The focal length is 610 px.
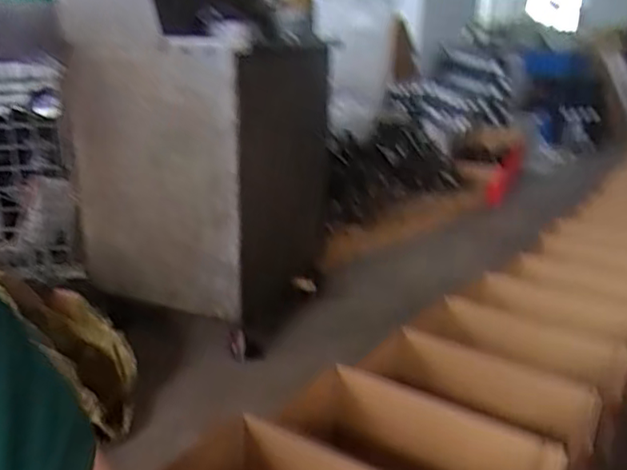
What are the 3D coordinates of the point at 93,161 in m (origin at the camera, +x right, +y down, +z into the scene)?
(-0.489, -0.165, 1.350)

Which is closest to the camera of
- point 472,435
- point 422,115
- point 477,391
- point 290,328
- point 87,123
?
point 472,435

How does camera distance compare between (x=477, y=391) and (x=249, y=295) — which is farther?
(x=249, y=295)

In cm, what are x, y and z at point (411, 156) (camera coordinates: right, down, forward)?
(36.7, -29.5, 226.8)

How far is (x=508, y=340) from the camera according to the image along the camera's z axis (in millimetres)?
1195

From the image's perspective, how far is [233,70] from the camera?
44.13 inches

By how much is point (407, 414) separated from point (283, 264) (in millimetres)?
655

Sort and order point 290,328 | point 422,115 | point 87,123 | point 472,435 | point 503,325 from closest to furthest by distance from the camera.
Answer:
point 472,435, point 503,325, point 87,123, point 290,328, point 422,115

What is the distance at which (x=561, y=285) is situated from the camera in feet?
4.523

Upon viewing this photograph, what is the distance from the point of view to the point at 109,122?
1302 mm

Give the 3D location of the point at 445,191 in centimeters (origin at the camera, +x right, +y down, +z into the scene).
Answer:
(48.1, -15.9, 221.7)

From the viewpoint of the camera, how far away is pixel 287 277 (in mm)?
1523

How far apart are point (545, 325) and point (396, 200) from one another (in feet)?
3.572

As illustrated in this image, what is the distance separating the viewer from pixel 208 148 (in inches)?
48.06

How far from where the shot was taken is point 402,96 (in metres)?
2.593

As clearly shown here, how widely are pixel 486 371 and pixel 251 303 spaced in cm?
70.8

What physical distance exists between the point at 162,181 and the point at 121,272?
0.280 m

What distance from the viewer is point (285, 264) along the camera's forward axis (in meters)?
1.510

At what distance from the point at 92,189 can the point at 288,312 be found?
1.796ft

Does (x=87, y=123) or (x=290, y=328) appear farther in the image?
(x=290, y=328)

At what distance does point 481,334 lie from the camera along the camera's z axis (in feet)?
4.024

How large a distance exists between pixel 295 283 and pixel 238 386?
0.936 feet
